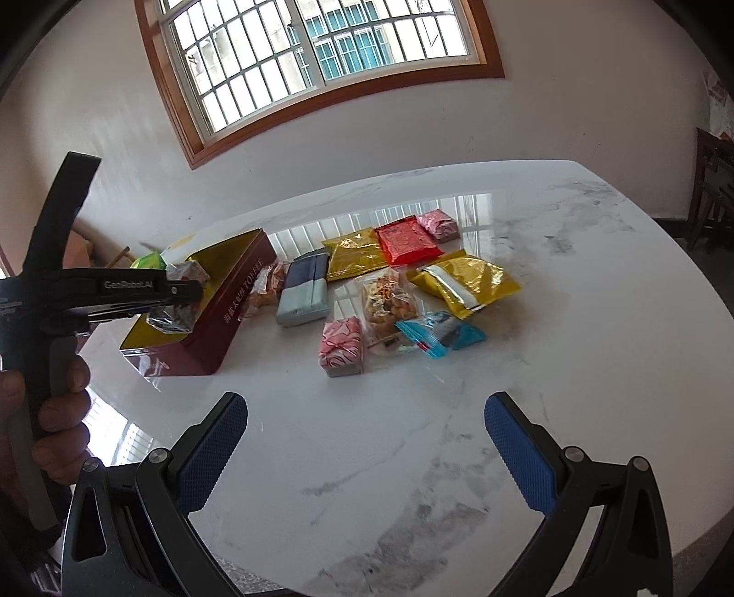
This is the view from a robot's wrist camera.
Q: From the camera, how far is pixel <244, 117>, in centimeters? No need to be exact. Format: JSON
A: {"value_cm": 109}
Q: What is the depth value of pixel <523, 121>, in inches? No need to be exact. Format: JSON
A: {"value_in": 33}
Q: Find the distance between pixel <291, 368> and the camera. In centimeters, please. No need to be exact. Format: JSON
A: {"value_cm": 24}
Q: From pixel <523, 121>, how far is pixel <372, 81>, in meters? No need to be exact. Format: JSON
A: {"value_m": 0.64}
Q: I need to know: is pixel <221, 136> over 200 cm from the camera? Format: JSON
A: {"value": false}
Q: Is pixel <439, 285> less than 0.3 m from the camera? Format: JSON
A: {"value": true}
